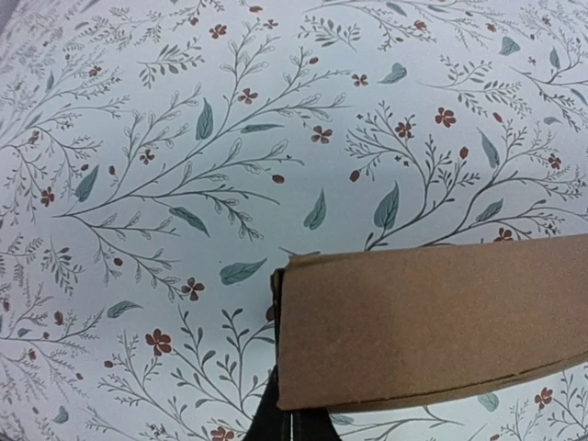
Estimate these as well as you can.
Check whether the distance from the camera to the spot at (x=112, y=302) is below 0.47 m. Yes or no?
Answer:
yes
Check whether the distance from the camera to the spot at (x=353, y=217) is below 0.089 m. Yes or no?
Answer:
no
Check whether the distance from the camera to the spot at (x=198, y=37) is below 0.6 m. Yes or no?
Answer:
yes
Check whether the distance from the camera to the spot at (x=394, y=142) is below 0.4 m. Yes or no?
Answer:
yes
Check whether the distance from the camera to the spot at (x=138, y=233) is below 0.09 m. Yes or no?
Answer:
no
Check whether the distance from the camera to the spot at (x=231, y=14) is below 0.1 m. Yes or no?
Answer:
no
